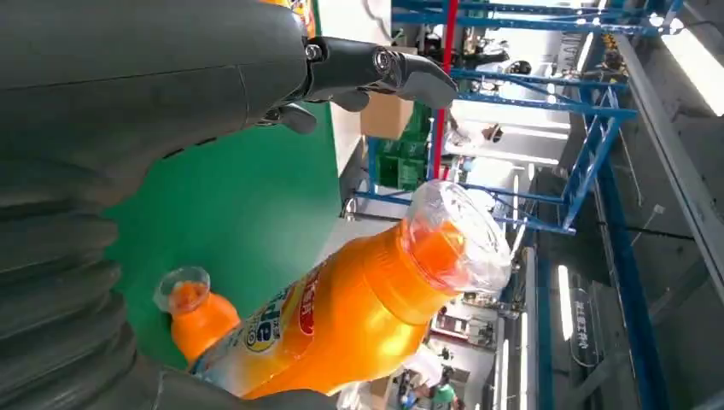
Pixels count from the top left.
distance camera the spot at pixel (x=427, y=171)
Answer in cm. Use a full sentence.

The z-distance from the camera to the spot at pixel (x=427, y=171) is 325.5 centimeters.

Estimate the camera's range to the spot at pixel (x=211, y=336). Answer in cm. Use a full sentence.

Along the camera's viewing axis, the spot at pixel (x=211, y=336) is 43.0 centimeters out.

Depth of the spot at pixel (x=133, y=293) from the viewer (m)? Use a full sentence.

From the viewpoint of this photo, the spot at pixel (x=133, y=293) is 0.405 meters away.

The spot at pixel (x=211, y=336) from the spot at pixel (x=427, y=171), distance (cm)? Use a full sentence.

The segment joining the spot at pixel (x=211, y=336) and the spot at pixel (x=427, y=171) has a length of 295.2 centimeters.

